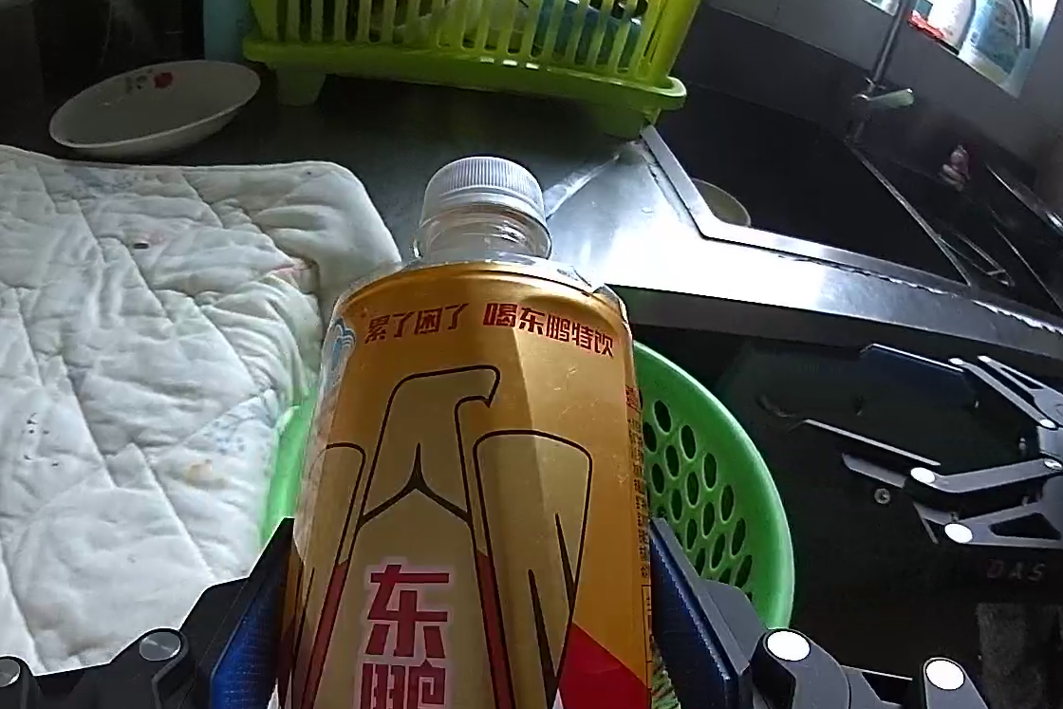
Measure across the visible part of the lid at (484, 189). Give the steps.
Physical span ≈ 2.7 cm
Opposite edges: (426, 188), (541, 191)
Span in the image = √((541 - 426)² + (191 - 188)²) = 115 px
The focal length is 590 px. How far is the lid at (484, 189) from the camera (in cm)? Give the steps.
Distance = focal length × physical span / span in the image = 590 × 2.7 / 115 = 13.9 cm
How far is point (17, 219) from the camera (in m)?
0.293
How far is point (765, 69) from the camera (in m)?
0.698
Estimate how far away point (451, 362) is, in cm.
9.3
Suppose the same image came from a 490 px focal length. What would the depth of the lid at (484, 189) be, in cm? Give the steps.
Distance = focal length × physical span / span in the image = 490 × 2.7 / 115 = 11.5 cm
